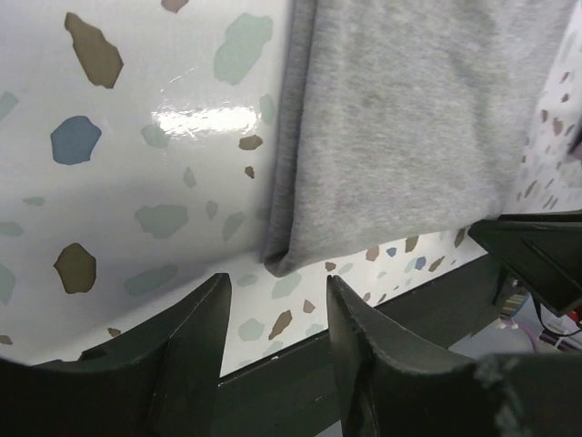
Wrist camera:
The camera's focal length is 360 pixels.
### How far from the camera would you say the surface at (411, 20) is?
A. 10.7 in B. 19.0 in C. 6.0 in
C.

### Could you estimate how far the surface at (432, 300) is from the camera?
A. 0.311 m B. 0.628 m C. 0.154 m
A.

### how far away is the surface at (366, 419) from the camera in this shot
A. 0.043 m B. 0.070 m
B.

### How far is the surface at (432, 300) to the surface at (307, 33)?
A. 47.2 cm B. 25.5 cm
B.

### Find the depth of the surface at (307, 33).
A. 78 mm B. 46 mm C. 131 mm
C.

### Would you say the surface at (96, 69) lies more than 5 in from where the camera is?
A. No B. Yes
A.

